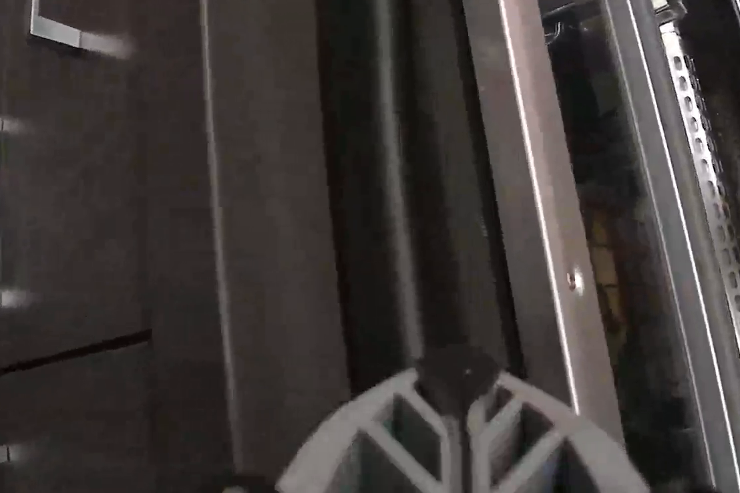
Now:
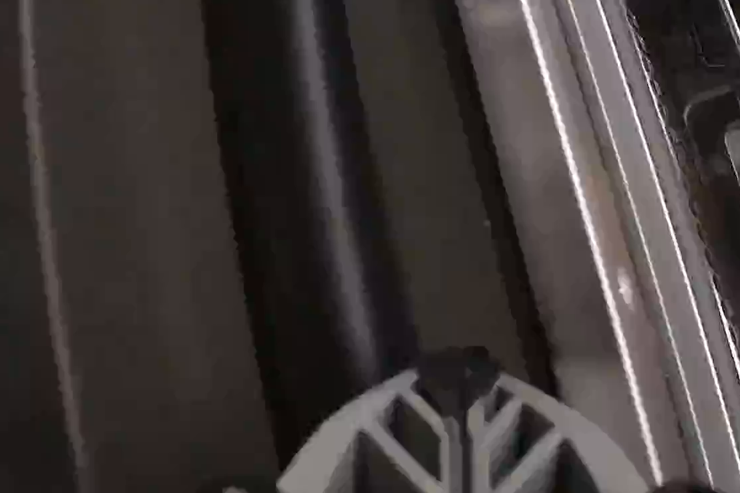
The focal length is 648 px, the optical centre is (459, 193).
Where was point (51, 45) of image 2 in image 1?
[221, 101]
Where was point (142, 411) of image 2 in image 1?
[264, 337]
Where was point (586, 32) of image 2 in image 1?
[632, 78]
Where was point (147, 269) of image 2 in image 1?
[273, 248]
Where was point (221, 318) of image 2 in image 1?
[318, 285]
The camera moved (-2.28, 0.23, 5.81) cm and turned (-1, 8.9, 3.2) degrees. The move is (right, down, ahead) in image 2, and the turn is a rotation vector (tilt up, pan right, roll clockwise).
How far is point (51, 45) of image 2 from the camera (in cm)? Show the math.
Same point in image 1: (221, 101)
Lens distortion: too large to triangulate
Estimated depth ≈ 11.4 cm
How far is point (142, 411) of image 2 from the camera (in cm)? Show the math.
Same point in image 1: (264, 337)
Lens distortion: too large to triangulate
Estimated depth ≈ 10.8 cm
